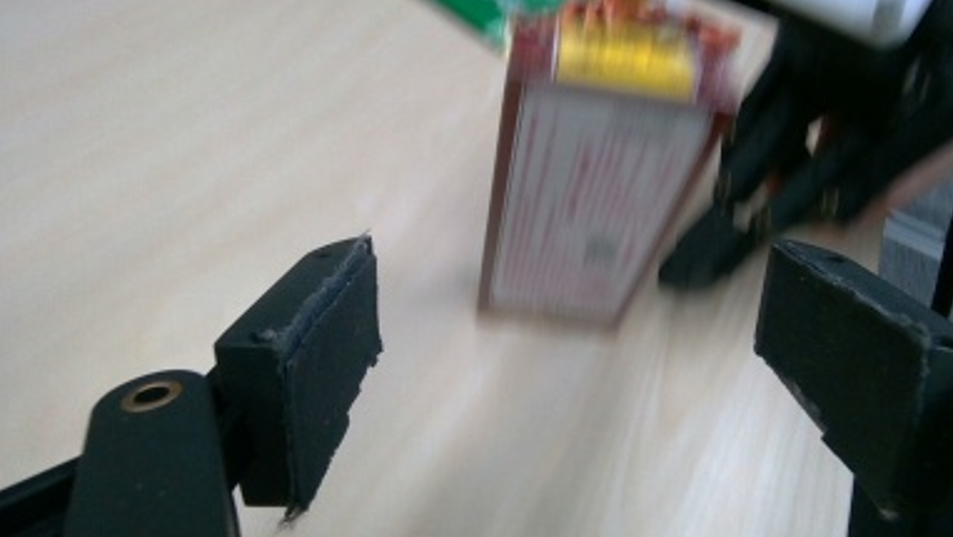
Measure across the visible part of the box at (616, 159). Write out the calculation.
Actual span ≈ 6.0 cm
Edge pixels: (500, 144), (700, 170)
Span in pixels = √((700 − 500)² + (170 − 144)²) = 202 px
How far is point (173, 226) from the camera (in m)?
0.23
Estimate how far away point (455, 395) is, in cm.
20.2
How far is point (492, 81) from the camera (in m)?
0.33
